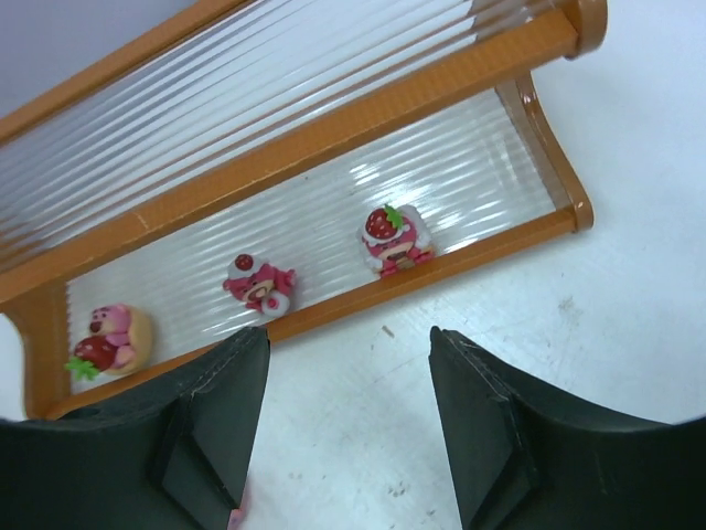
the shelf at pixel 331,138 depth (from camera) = 8.3 in
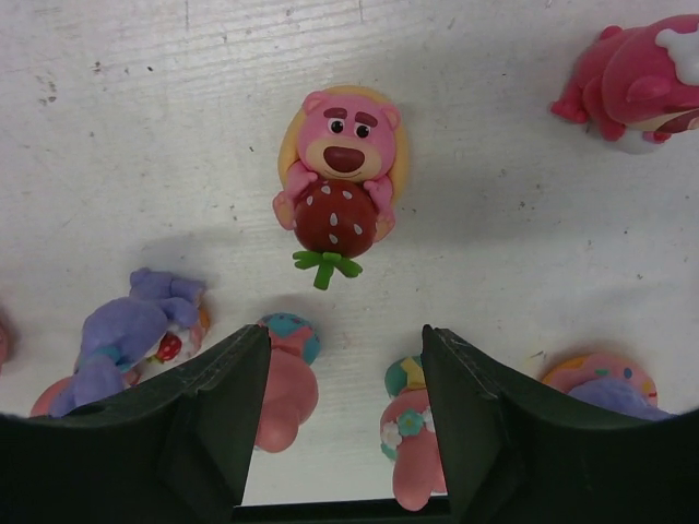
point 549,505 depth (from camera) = 2.5 in
